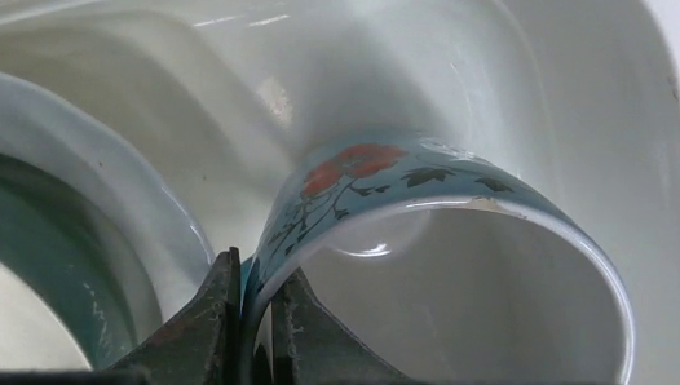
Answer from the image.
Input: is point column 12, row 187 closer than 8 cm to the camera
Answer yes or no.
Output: No.
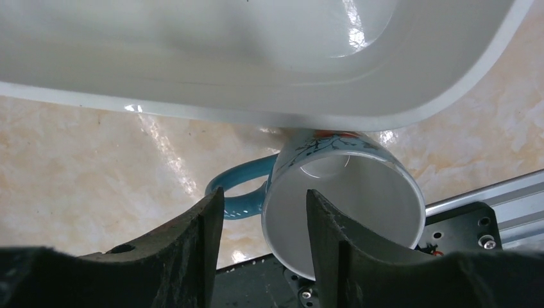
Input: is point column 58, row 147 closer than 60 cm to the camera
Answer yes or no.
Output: Yes.
